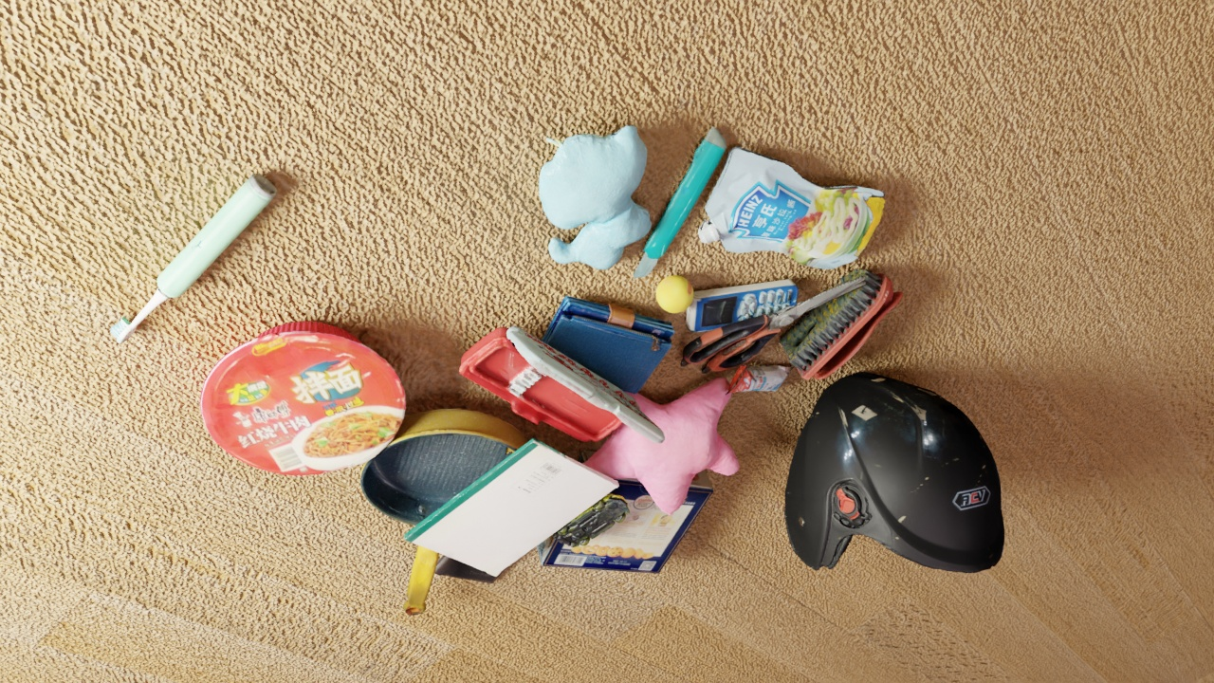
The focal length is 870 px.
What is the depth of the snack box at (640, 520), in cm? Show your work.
Edge pixels: (539, 559), (710, 481)
Physical size ≈ 24.7 cm
Apparent size = √((710 − 539)² + (559 − 481)²) = 188 px
Distance from the camera = focal length × physical size ÷ apparent size = 870 × 24.7 ÷ 188 = 114.3 cm
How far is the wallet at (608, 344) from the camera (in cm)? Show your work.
Edge pixels: (559, 305), (659, 364)
Physical size ≈ 12.7 cm
Apparent size = √((659 − 559)² + (364 − 305)²) = 116 px
Distance from the camera = focal length × physical size ÷ apparent size = 870 × 12.7 ÷ 116 = 95.2 cm
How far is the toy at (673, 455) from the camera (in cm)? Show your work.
Edge pixels: (585, 462), (738, 461)
Physical size ≈ 18.5 cm
Apparent size = √((738 − 585)² + (462 − 461)²) = 153 px
Distance from the camera = focal length × physical size ÷ apparent size = 870 × 18.5 ÷ 153 = 105.2 cm
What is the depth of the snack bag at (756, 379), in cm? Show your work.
Edge pixels: (730, 380), (787, 377)
Physical size ≈ 6.9 cm
Apparent size = √((787 − 730)² + (380 − 377)²) = 57 px
Distance from the camera = focal length × physical size ÷ apparent size = 870 × 6.9 ÷ 57 = 105.3 cm
